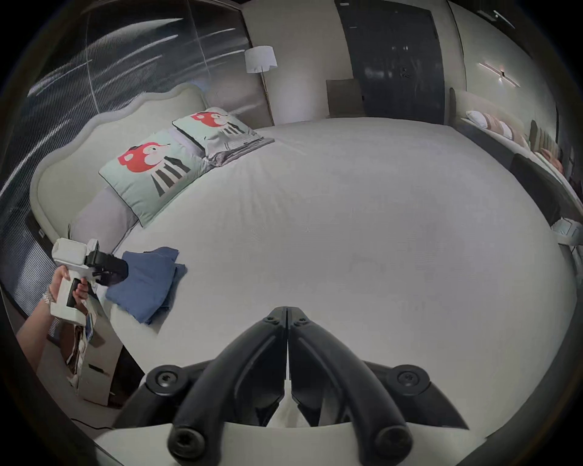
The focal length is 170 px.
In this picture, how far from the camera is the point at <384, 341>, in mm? 152 mm
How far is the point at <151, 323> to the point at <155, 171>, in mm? 582 mm
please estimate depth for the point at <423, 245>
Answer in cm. 22.4 cm
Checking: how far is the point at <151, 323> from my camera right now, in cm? 21.9 cm
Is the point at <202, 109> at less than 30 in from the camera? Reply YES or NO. NO
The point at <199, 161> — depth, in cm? 66.0 cm
